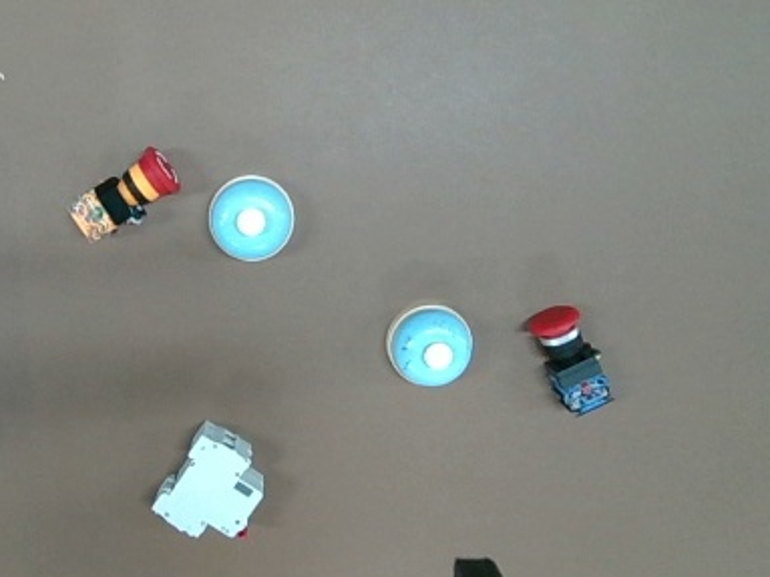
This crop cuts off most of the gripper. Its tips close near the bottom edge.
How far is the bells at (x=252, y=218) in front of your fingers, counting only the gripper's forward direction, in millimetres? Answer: Approximately 397 mm.
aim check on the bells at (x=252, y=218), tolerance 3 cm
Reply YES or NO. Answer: NO.
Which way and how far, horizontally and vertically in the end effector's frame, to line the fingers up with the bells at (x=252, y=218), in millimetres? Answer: Left: 2 mm, then up: 67 mm.
